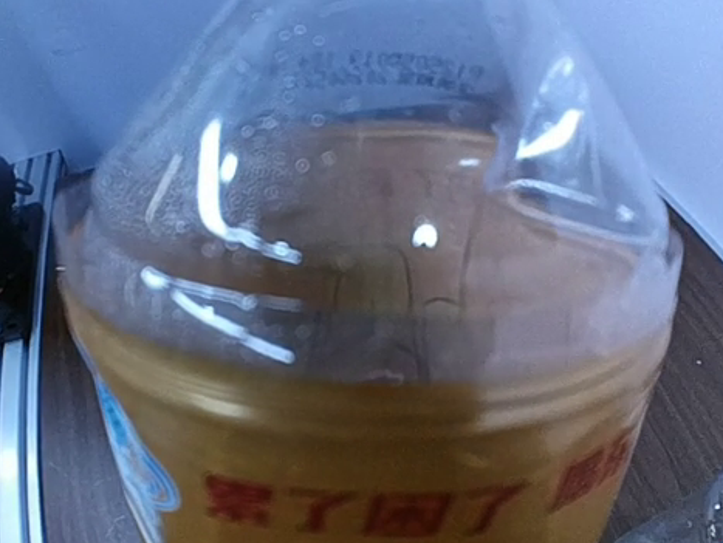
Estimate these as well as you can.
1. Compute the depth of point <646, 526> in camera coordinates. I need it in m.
0.281 m.
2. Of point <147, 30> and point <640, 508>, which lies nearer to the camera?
Point <640, 508>.
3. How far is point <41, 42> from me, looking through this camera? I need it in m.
0.513 m.
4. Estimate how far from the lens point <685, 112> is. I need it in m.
0.526 m.
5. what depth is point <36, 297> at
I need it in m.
0.460 m.
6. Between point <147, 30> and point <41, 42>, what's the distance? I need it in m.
0.138 m.
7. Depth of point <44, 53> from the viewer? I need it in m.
0.524 m.
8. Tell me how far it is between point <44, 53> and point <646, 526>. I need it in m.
0.759 m.
